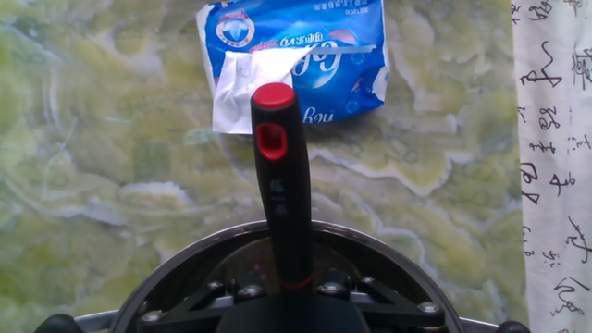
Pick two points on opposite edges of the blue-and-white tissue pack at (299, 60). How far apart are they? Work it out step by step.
Actual span: about 14.3 cm
Opposite edges: (206, 71), (387, 51)
Span in pixels = sqrt((387 - 206)^2 + (71 - 51)^2) = 182 px
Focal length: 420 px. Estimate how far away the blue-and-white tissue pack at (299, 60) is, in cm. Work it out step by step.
Depth = focal length * actual span / span in pixels = 420 * 14.3 / 182 = 33.0 cm
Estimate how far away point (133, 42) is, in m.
0.359
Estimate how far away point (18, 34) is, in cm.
35.2
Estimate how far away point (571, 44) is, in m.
0.360
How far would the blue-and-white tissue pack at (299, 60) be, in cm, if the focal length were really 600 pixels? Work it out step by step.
Depth = focal length * actual span / span in pixels = 600 * 14.3 / 182 = 47.1 cm
